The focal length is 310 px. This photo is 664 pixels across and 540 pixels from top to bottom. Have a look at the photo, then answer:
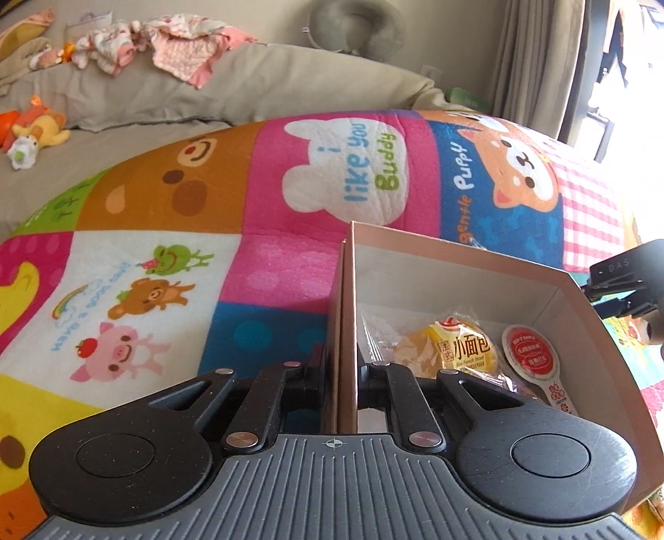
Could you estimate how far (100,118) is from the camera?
0.758 metres

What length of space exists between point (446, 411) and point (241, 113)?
37.87 inches

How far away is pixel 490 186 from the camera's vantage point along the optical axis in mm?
321

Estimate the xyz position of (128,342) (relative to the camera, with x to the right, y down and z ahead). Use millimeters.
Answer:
(-134, 45, 169)

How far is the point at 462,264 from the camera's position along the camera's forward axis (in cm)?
21.4

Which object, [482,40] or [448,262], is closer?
[448,262]

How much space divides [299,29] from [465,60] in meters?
0.608

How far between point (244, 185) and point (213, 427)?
25.7cm

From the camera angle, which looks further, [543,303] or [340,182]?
[340,182]

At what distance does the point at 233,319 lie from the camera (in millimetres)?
200

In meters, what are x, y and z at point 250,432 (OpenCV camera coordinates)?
(-0.018, 0.035, 0.061)

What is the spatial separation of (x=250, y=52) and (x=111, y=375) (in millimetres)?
930

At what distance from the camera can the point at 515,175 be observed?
0.330 meters

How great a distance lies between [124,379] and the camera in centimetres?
14.6

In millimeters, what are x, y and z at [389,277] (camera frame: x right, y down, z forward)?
(40, 2, 217)

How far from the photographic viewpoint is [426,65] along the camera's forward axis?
2.988 feet

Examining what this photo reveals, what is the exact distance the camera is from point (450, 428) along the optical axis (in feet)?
0.242

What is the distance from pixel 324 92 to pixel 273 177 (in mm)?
666

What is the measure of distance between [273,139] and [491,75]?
1.088 m

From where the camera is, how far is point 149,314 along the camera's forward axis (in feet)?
0.632

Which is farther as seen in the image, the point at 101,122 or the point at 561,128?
the point at 101,122

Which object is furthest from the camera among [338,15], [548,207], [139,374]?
[338,15]

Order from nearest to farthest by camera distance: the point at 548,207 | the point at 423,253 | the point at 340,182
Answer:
the point at 423,253 < the point at 340,182 < the point at 548,207
